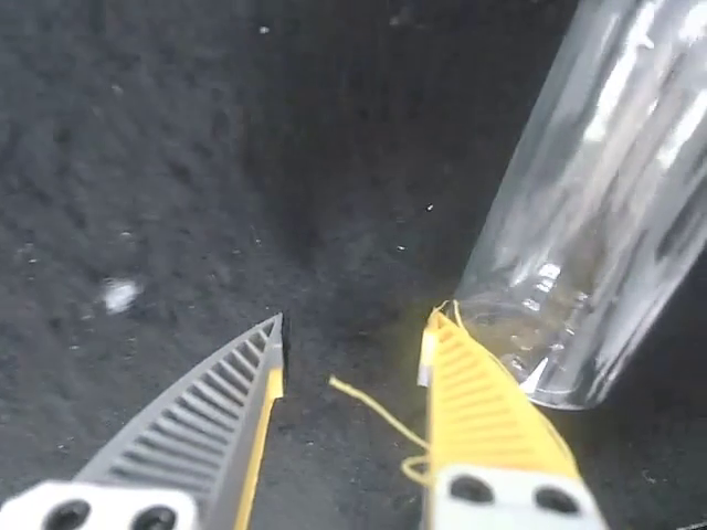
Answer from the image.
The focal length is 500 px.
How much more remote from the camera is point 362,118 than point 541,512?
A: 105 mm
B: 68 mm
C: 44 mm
C: 44 mm
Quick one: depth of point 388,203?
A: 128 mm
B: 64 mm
A: 128 mm
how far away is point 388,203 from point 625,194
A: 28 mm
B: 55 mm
B: 55 mm
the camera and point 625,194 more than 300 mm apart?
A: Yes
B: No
B: No
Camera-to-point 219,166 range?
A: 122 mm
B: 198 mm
A: 122 mm
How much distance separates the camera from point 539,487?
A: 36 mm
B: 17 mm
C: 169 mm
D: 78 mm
D: 78 mm
